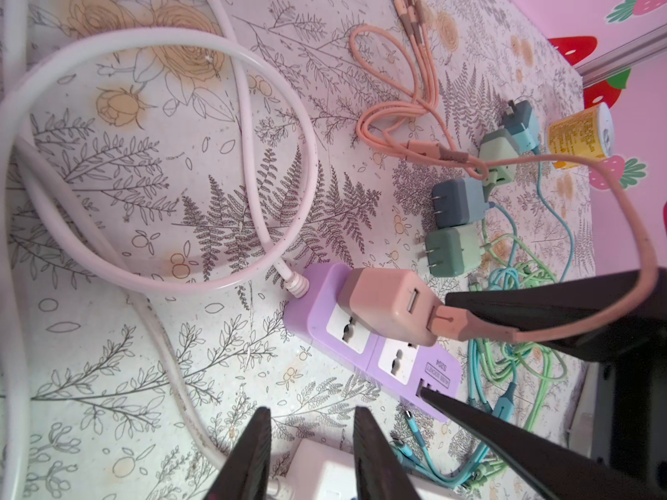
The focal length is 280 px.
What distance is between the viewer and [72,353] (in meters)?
0.119

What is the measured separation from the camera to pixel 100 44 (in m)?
0.125

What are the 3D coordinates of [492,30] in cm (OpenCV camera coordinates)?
(20.8, -26.9, 39.7)

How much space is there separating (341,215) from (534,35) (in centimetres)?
50.0

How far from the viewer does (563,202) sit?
0.510 metres

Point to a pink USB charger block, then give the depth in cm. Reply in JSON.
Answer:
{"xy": [389, 307], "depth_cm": 13.9}

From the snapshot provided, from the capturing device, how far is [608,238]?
0.619 meters

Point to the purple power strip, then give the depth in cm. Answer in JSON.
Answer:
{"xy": [316, 311], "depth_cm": 16.4}

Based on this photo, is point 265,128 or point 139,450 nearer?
point 139,450

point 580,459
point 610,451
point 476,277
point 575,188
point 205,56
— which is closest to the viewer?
point 580,459

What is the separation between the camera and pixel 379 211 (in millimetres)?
245

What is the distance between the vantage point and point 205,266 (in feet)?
0.517

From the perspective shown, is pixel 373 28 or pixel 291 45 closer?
pixel 291 45

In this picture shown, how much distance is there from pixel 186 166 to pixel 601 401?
9.48 inches

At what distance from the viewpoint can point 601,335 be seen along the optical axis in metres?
0.126

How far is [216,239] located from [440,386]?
0.657 feet

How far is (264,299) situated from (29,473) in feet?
0.413

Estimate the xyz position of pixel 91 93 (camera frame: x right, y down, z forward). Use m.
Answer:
(-0.120, -0.072, 0.133)

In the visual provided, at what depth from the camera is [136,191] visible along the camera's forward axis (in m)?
0.141

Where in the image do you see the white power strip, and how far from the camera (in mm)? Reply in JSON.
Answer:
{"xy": [328, 472], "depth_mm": 161}
